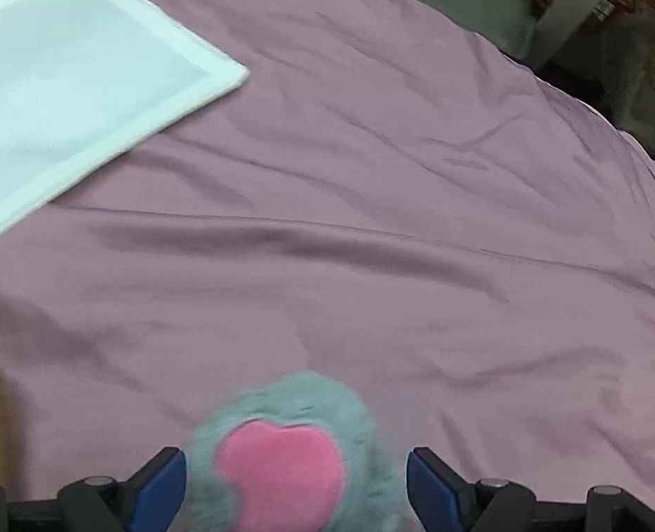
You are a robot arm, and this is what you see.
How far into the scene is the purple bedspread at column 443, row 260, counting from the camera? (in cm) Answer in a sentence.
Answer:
The purple bedspread at column 443, row 260 lies at roughly 28.6 cm from the camera.
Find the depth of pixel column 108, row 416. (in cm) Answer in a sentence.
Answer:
From where the picture was taken, pixel column 108, row 416 is about 20.8 cm away.
